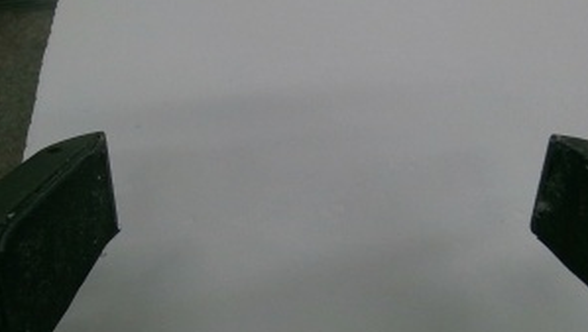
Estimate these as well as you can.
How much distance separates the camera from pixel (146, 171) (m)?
I'd estimate 0.148 m.
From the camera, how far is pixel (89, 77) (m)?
I'd estimate 0.169 m.
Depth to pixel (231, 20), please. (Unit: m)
About 0.188 m.
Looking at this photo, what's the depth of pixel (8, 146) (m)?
Its depth is about 0.938 m.
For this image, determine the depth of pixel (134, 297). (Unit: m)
Close to 0.127 m.
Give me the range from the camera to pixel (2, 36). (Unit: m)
Close to 1.111 m.
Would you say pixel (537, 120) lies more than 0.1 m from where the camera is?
Yes.
